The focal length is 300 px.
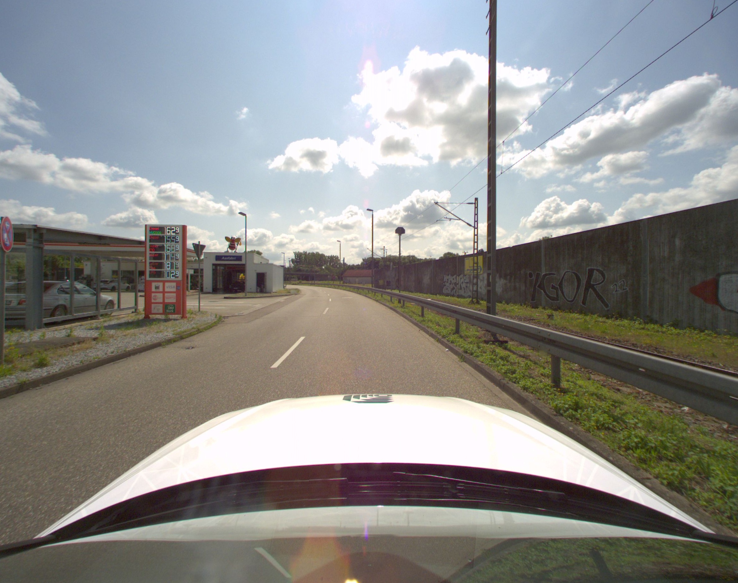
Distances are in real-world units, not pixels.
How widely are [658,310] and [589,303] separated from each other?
10.4ft

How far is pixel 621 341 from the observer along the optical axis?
8864 millimetres

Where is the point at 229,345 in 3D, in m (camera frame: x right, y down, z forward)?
(-3.46, 1.32, 7.40)

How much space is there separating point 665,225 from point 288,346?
13655mm

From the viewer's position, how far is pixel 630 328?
10.3 metres

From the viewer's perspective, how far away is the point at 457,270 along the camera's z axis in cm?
2959

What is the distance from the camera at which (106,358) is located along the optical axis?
5939mm

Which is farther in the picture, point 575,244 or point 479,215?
point 479,215

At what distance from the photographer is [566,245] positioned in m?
15.9

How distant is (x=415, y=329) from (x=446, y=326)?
0.94m

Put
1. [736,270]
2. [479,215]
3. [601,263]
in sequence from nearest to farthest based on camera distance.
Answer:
[736,270], [601,263], [479,215]

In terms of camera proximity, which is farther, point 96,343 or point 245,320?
point 245,320

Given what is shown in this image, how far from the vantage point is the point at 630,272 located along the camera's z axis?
40.8 ft

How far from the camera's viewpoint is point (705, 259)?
9845mm

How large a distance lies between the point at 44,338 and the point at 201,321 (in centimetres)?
426

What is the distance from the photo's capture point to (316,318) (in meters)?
12.6

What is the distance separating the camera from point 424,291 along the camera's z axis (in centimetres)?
3842

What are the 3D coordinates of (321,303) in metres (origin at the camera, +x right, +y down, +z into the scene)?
(-3.45, 0.80, 21.34)

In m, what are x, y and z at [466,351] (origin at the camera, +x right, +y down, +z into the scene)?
(1.91, 1.16, 5.99)

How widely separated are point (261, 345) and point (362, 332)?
2926 mm

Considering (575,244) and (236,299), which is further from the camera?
(236,299)

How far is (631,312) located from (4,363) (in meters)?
18.3

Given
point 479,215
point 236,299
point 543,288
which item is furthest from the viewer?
point 236,299
